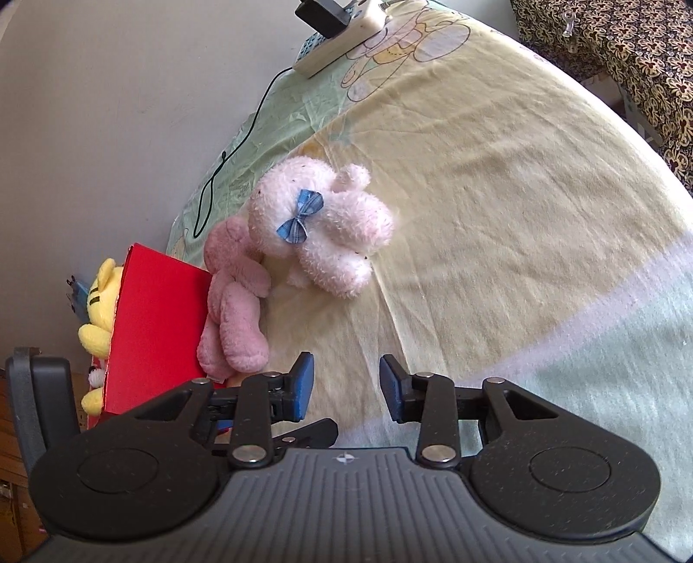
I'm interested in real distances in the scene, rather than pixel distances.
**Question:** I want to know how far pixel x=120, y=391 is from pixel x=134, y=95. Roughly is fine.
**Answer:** approximately 597 mm

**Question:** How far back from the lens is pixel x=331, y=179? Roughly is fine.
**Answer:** approximately 221 mm

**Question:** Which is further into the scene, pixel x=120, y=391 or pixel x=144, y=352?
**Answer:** pixel x=144, y=352

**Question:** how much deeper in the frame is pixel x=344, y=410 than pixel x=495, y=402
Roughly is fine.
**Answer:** approximately 122 mm

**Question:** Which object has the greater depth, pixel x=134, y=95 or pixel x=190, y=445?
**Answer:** pixel x=134, y=95

